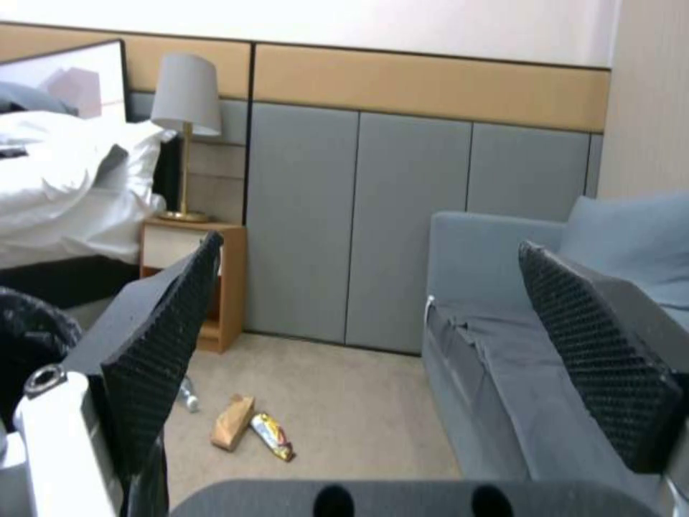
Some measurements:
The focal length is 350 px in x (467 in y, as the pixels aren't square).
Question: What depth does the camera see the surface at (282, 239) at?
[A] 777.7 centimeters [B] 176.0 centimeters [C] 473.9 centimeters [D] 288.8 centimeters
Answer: B

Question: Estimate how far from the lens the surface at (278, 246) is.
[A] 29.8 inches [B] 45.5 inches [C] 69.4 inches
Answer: C

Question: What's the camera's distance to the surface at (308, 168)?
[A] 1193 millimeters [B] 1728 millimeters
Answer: B

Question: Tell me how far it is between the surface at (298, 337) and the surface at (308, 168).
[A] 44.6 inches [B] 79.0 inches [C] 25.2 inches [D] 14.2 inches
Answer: C

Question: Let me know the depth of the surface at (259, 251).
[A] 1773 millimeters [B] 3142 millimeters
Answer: A

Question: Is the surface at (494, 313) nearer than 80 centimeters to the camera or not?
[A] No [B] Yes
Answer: A

